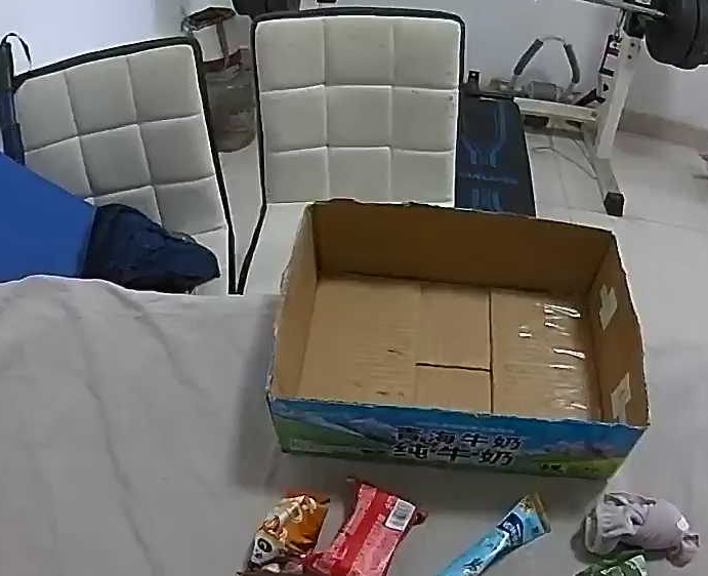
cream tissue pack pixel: Can't see any cream tissue pack.
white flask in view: No.
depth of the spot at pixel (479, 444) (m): 0.481
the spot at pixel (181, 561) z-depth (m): 0.455
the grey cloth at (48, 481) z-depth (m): 0.502
